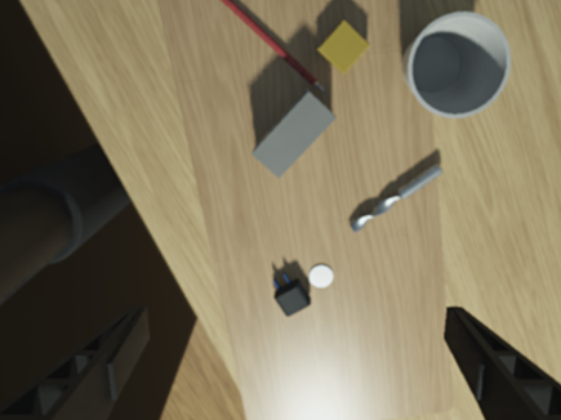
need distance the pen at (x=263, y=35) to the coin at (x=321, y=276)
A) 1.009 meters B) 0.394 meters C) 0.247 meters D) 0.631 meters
C
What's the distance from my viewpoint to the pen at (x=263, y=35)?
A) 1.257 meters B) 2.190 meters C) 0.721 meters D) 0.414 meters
D
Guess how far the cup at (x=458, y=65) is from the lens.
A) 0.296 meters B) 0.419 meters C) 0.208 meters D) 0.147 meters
B
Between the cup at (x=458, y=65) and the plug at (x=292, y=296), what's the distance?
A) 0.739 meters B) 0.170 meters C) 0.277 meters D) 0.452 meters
C
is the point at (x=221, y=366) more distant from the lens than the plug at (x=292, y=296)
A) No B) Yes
B
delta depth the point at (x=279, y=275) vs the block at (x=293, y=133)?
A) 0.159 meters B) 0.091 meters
B
